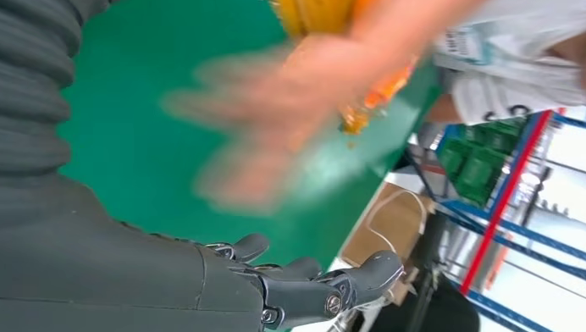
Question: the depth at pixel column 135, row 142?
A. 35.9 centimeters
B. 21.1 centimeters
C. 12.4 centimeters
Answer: A.

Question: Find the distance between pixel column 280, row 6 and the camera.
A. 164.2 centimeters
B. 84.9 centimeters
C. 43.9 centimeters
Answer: C.

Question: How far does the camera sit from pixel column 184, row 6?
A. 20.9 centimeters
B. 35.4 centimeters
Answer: B.

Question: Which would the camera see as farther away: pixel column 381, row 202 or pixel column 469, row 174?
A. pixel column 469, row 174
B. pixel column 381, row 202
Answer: A.

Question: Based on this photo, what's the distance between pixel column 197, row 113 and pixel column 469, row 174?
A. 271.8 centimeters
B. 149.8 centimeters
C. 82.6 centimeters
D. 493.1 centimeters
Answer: A.

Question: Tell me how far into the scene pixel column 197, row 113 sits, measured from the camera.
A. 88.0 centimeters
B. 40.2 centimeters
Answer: B.

